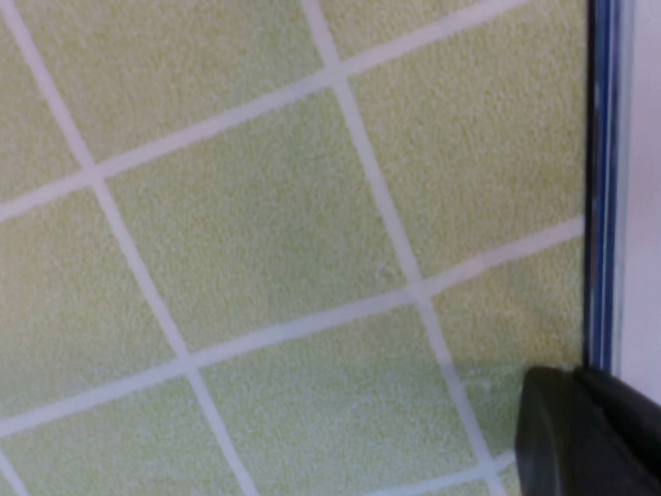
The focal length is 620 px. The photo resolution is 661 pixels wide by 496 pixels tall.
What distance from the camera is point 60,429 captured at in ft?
0.50

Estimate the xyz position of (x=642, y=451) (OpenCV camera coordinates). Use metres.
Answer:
(0.043, 0.027, 0.086)

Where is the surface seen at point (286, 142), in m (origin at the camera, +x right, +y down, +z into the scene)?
(-0.008, -0.023, 0.128)

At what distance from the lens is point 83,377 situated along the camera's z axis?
14.8 cm

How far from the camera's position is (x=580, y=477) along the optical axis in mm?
75

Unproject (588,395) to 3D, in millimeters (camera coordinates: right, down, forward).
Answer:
(41, 22, 98)

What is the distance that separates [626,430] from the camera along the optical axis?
0.294 feet

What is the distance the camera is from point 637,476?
7.5cm

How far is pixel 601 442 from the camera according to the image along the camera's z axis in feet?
0.27

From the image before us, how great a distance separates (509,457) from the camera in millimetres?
142

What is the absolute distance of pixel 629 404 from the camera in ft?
0.31

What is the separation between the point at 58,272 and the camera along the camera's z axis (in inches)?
5.54
